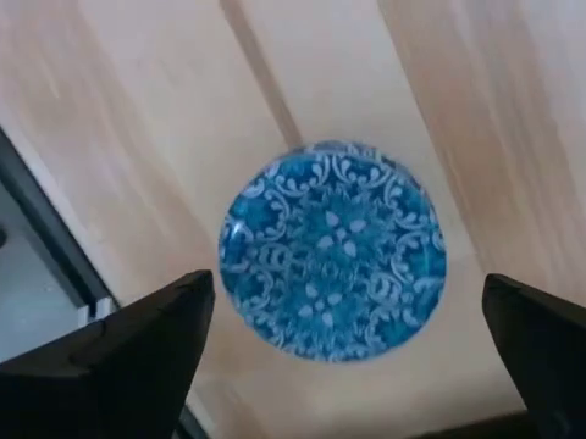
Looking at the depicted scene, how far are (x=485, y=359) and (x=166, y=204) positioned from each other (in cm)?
14.2

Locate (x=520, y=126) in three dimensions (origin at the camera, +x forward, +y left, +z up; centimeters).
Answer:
(12.3, -7.3, 3.0)

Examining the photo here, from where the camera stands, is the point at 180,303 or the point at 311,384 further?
the point at 311,384

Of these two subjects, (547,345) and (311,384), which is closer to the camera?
(547,345)

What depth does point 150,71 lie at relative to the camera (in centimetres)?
14.2

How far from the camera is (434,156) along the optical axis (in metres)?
0.13

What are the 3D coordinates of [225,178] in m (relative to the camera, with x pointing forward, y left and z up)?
(0.150, 0.025, 0.015)

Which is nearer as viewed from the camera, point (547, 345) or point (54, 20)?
point (547, 345)

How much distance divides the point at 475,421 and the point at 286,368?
0.09 m

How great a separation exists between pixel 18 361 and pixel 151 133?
0.338ft

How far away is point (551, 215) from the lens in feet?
0.43

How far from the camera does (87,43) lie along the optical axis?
0.469ft

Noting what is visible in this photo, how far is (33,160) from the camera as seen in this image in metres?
0.17

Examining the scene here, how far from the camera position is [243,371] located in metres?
0.18

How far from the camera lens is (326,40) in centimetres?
12.6

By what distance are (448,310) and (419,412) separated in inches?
2.12

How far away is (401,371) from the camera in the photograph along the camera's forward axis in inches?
6.49

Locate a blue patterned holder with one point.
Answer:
(332,268)
